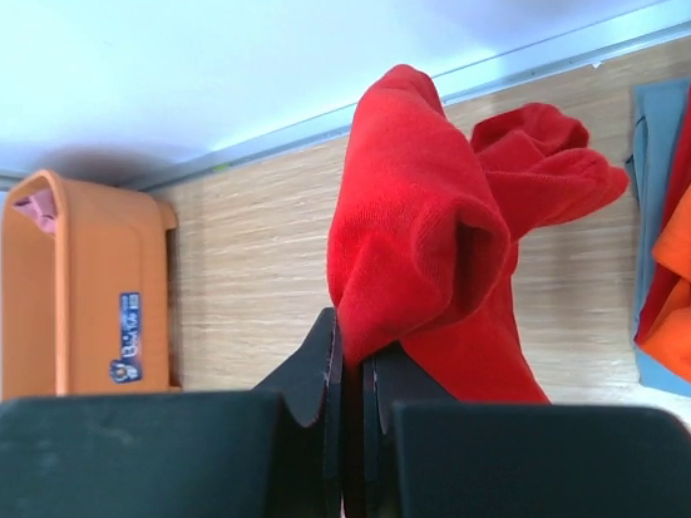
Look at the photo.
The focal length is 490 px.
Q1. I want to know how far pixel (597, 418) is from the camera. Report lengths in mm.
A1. Roughly 33 mm from the viewpoint.

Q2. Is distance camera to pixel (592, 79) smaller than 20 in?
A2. yes

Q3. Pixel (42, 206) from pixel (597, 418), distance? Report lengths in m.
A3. About 0.689 m apart.

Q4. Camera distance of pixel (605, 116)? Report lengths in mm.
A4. The depth is 374 mm.

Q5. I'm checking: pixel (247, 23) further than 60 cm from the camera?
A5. no

